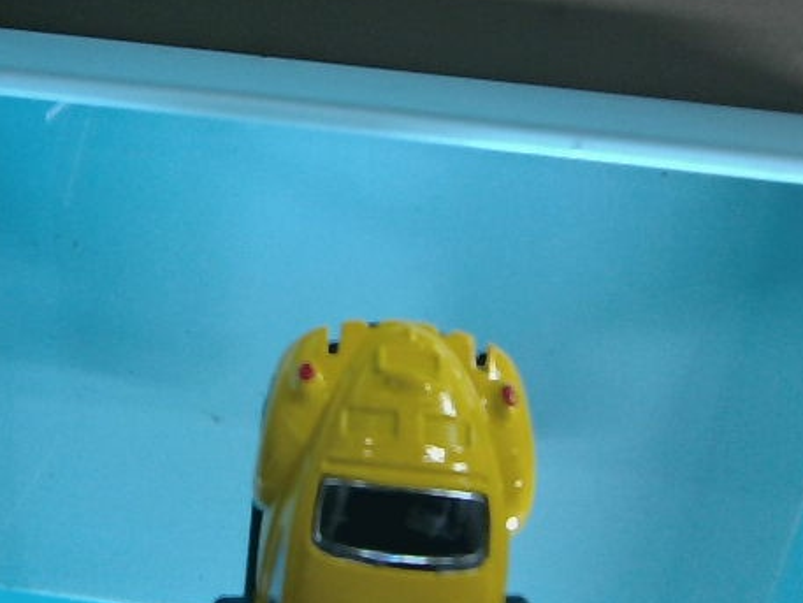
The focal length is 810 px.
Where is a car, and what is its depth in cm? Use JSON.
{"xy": [396, 475], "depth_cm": 12.2}
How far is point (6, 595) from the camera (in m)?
0.309
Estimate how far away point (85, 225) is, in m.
0.259
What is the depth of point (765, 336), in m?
0.254
